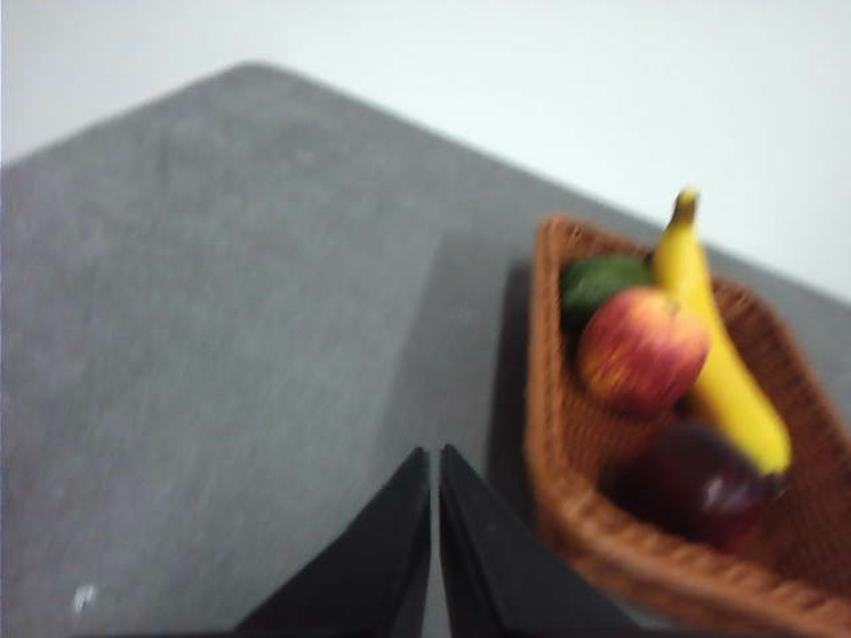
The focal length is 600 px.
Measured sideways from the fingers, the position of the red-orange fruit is one hundred fourteen millimetres to the right.
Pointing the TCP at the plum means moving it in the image down.
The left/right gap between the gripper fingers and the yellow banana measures one hundred eighty millimetres to the right.
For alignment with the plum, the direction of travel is right.
